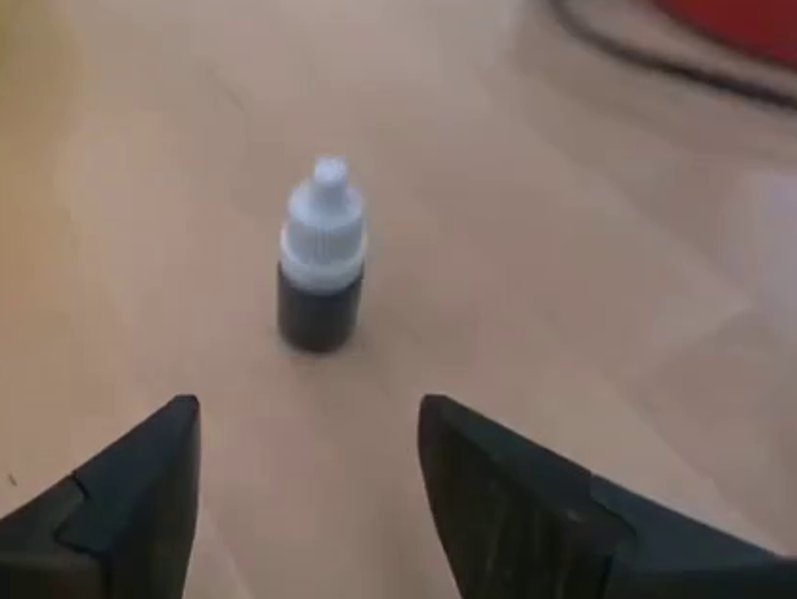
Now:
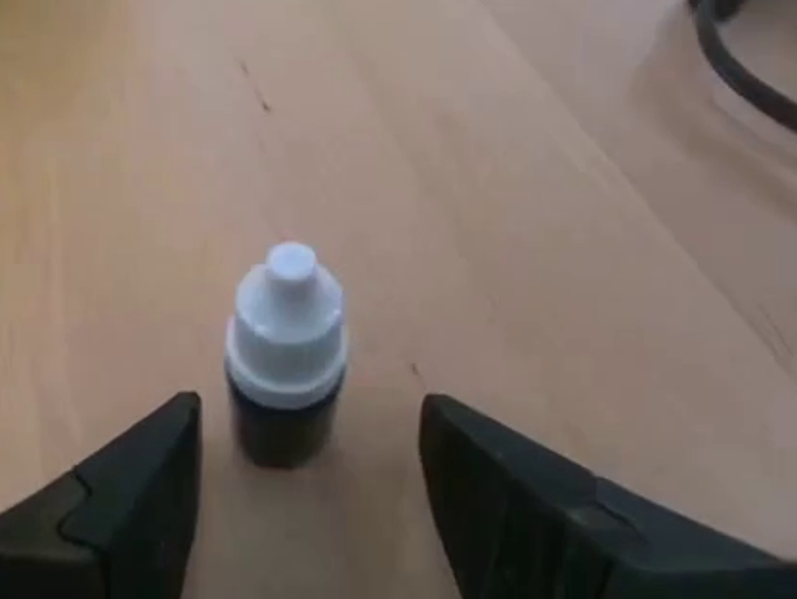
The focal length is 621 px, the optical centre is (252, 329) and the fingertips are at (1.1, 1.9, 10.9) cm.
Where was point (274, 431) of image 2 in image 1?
[315, 313]
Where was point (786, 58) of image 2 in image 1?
[616, 13]
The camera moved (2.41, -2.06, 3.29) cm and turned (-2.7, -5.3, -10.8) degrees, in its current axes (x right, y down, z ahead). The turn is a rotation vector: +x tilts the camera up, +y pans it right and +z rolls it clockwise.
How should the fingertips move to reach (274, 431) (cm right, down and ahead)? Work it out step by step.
Same point in image 1: (315, 313)
Lens distortion: small
With the camera's turn undone = (315, 313) rotated by (2.7, 5.3, 10.8) degrees = (378, 301)
Parallax in y = 301 - 431 = -130 px
Pixels from centre = 301 - 329 = -28 px
Depth = (focal length · move down - pixels from centre · move ahead) / parallax = (621 · (-2.06) - (-28) · 3.29) / (-130) = (-1279.26 - (-92.12)) / (-130) = -1187.14 / (-130) = 9.1 cm
Right of the camera = (x - centre x) · depth / focal length = (274 - 252) · 9.1 / 621 = 0.3 cm
Down from the camera = (y - centre y) · depth / focal length = (431 - 329) · 9.1 / 621 = 1.5 cm
Offset = (right, down, depth) - fingertips = (0.3, 1.5, 9.1) - (1.1, 1.9, 10.9) = (-0.8, -0.4, -1.8) cm
Between the fingers? yes
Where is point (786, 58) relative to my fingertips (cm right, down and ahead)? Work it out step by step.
Same point in image 1: (616, 13)
Lens distortion: small, but the parallax is too slight for a reliable depth
Depth ≈ 16.4 cm
Right of the camera ≈ 14.3 cm
Down from the camera ≈ -7.2 cm
Offset = (right, down, depth) - fingertips = (14.3, -7.2, 16.4) - (1.1, 1.9, 10.9) = (13.2, -9.1, 5.5) cm
Between the fingers? no
